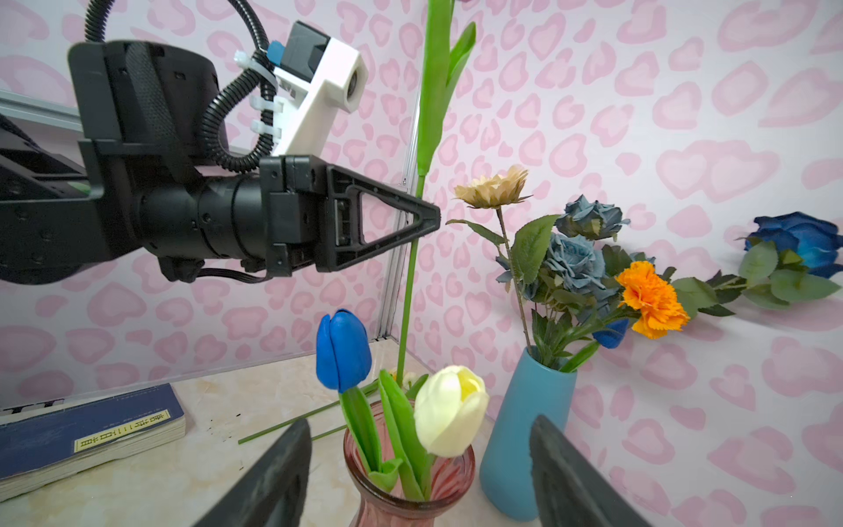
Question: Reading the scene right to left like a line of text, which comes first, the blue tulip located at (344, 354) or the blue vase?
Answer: the blue vase

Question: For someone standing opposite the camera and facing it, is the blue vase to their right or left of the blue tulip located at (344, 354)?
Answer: left

